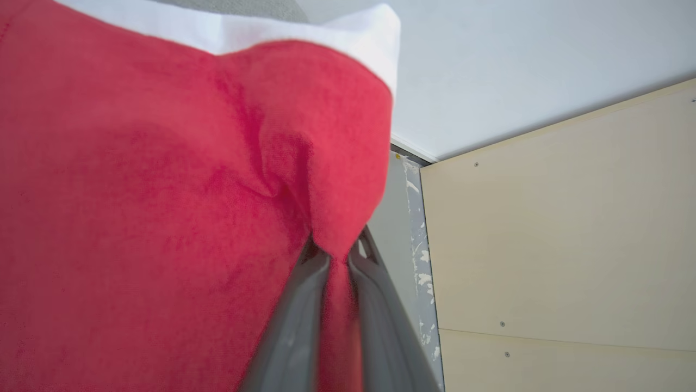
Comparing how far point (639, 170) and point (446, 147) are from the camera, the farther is point (446, 147).
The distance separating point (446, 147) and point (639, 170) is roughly 0.39 m.
